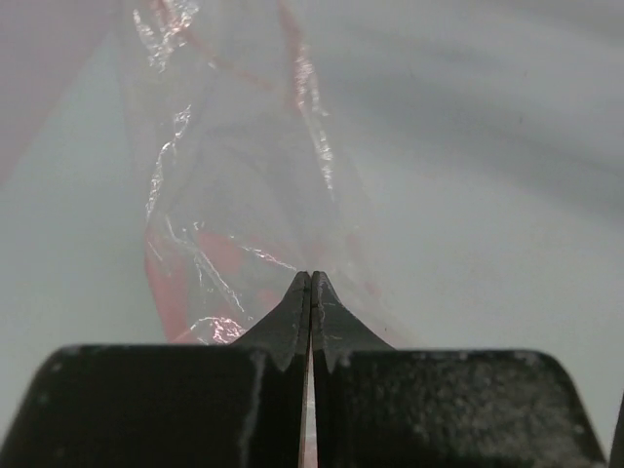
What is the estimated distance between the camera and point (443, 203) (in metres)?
0.409

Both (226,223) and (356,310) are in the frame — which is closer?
(356,310)

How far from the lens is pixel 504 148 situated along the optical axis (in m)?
0.423

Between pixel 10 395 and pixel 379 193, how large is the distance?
434 mm

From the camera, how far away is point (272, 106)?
0.459 meters

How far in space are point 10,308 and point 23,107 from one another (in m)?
0.234

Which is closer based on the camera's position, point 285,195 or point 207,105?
point 285,195

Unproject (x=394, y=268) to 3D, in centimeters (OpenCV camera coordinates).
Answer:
(8.2, 3.9, 39.1)

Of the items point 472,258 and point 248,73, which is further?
point 248,73

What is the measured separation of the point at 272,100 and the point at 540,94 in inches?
12.45

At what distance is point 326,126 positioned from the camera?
44.6cm

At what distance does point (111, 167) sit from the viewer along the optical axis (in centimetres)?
44.9

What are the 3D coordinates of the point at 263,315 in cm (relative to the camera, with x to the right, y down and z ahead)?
(-5.3, 8.7, 39.1)

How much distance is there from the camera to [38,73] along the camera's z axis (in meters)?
0.449

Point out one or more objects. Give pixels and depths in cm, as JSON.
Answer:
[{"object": "zipper", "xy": [304, 88], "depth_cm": 46.4}]

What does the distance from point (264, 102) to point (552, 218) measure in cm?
34.9

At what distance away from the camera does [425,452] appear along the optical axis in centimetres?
2.9

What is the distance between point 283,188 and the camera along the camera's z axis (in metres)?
0.426
